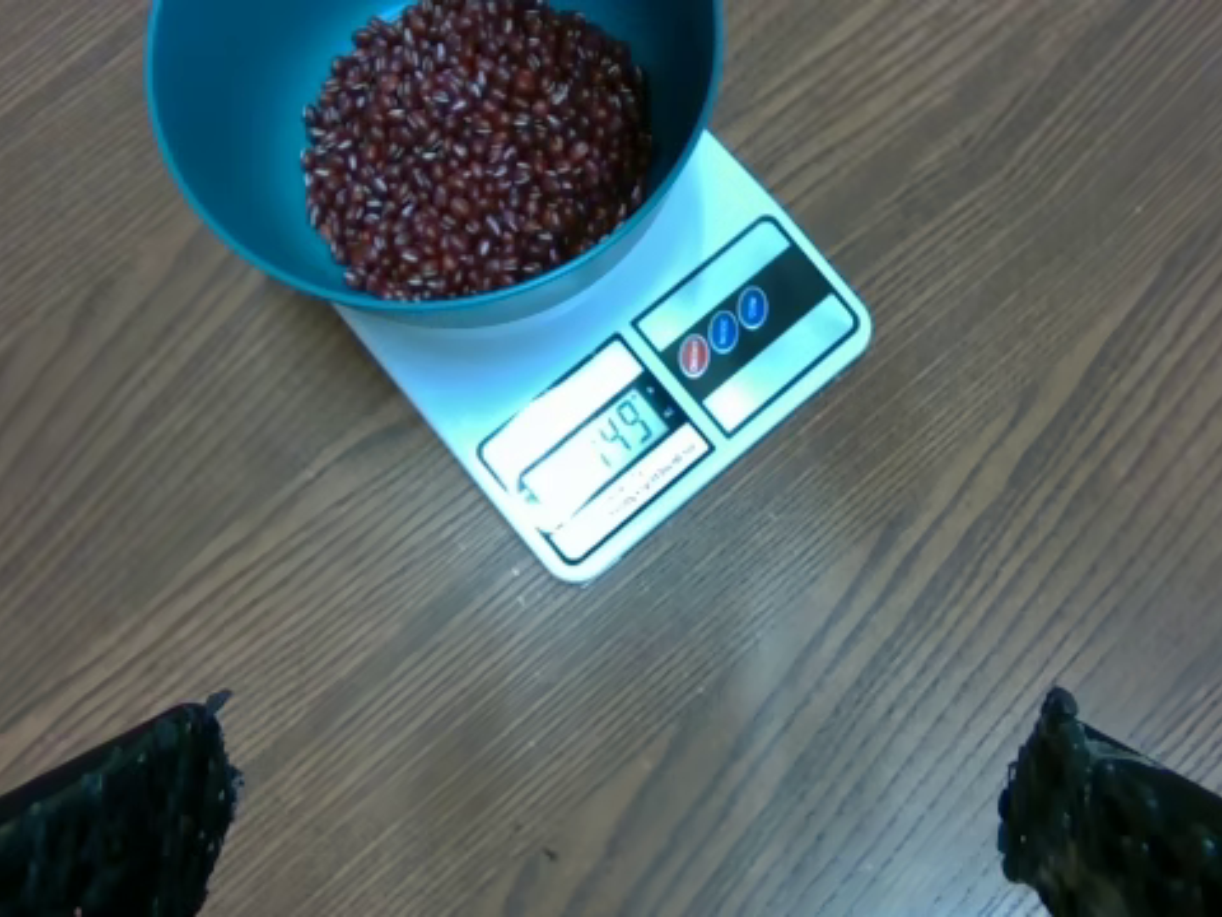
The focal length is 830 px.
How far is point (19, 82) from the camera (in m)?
0.349
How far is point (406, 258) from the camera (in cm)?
27.2
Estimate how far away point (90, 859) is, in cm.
7.2
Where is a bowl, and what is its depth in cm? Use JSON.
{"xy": [238, 52], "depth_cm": 26.6}
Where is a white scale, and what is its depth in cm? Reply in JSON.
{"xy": [599, 403], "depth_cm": 30.0}
